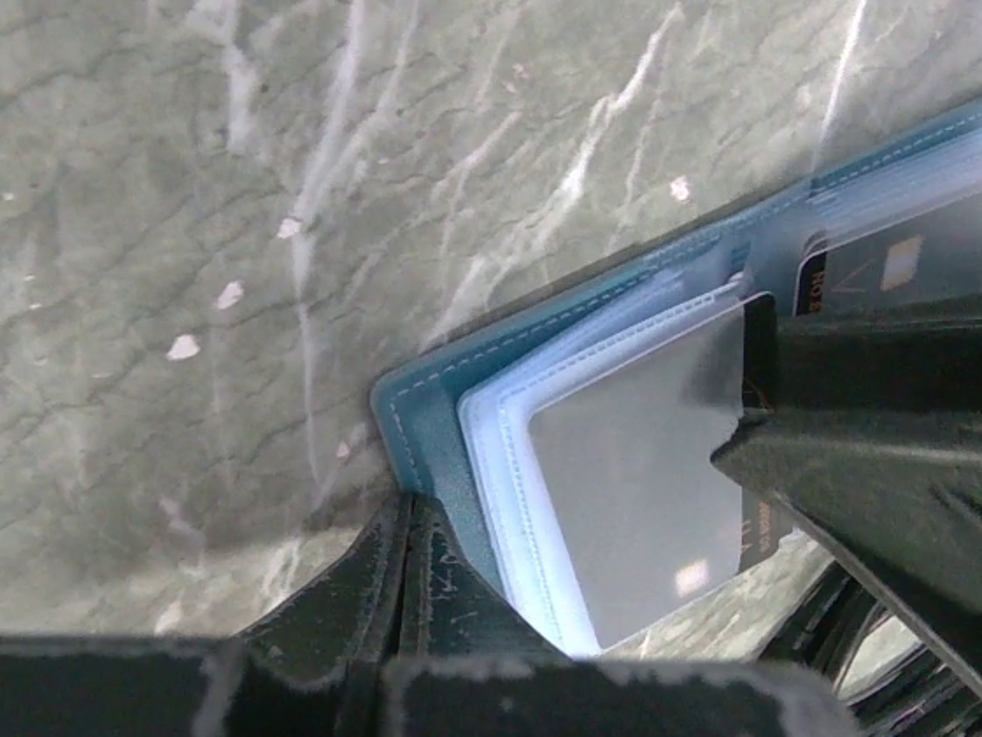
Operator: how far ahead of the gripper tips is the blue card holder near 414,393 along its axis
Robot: Around 0.3 in.
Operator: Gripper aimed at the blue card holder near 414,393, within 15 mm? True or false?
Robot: False.
